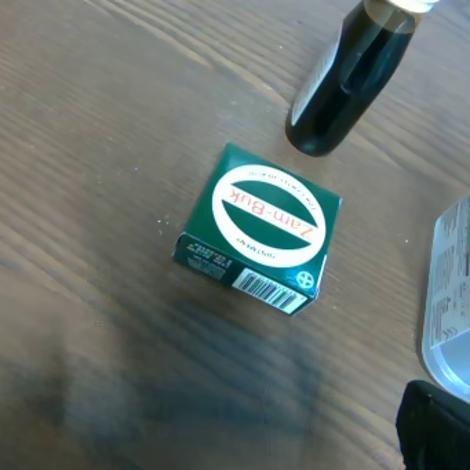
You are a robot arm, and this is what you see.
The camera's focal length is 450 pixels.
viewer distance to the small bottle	22.0 cm
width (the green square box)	6.3 cm
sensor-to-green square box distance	19.8 cm
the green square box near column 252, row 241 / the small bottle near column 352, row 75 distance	10.1 cm
